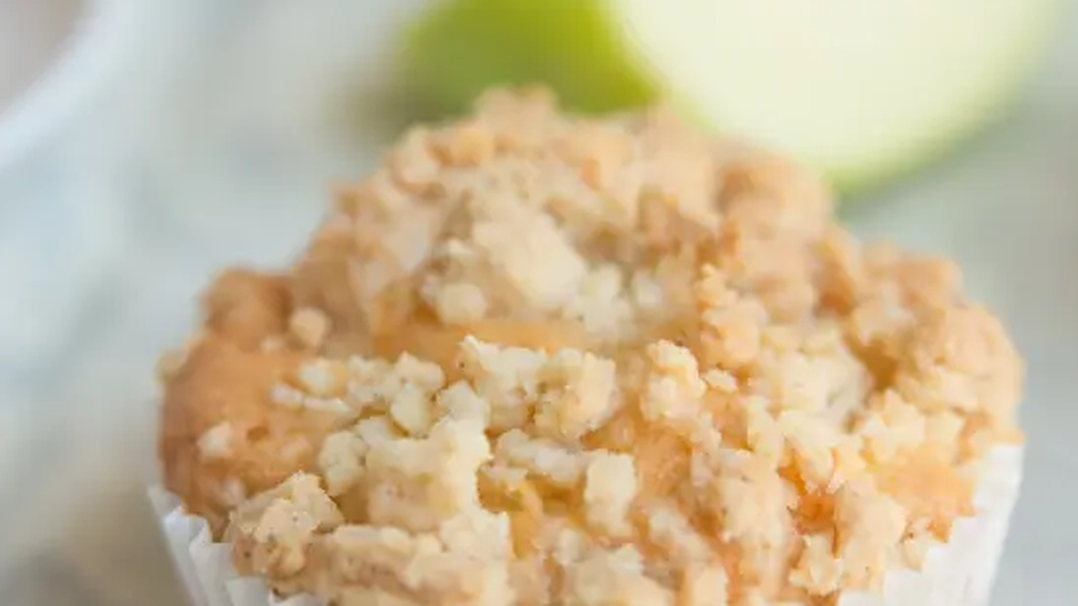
Looking at this photo, what's the depth of the muffin at pixel (585, 514)?
Measured from the camera, the muffin at pixel (585, 514) is 26.2 centimetres away.
